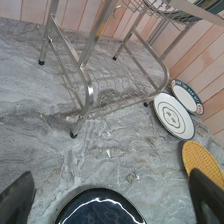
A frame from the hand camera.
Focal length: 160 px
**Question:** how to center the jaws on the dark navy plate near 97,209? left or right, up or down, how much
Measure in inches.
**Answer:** Left by 0.9in / down by 9.5in

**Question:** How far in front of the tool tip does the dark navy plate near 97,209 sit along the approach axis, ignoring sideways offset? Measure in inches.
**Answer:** Around 4.4in

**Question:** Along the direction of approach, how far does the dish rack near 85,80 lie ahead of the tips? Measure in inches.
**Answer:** Around 8.1in

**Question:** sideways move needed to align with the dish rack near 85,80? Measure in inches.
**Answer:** Left by 1.7in

